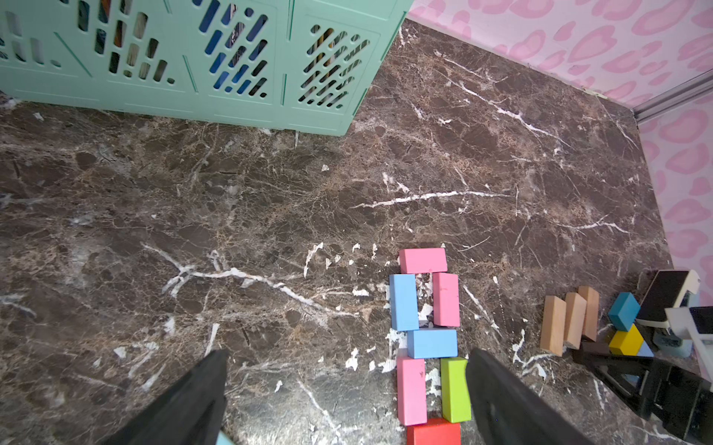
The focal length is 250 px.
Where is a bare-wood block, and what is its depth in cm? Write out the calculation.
Position in the image: (570, 319)
Edge pixels: (574, 347), (576, 293)
Apparent size = √((576 − 574)² + (347 − 293)²) = 54 px
Real size ≈ 7.6 cm
Distance from the camera = focal length × real size / apparent size = 250 × 7.6 / 54 = 35.2 cm
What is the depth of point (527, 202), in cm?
41.4
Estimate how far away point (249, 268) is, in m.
0.264
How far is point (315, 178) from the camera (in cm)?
30.9
